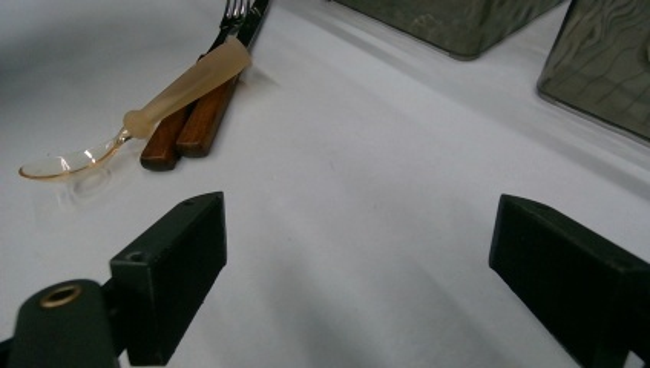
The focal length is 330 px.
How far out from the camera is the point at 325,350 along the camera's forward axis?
0.11 m

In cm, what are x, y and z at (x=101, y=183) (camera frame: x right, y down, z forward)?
(-11.7, 0.0, 17.5)

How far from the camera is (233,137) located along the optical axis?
0.603 ft

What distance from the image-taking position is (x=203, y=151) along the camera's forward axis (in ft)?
0.57

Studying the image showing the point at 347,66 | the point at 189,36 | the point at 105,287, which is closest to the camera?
the point at 105,287

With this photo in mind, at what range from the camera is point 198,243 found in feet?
0.25

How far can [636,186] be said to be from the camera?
0.443 feet

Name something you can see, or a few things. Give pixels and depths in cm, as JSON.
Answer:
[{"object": "spoon", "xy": [184, 82], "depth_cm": 18.3}]

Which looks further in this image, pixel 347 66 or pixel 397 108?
pixel 347 66

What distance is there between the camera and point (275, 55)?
23.1cm

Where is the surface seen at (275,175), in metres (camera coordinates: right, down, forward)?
(-0.024, -0.004, 0.162)

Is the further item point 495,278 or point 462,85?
point 462,85

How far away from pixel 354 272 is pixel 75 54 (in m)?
0.30

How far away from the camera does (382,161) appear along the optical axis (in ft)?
0.52

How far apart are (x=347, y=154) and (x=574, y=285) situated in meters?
0.11

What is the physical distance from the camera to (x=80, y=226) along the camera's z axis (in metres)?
0.16

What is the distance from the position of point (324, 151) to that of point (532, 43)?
15.0 cm

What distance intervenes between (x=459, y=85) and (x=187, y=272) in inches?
6.84
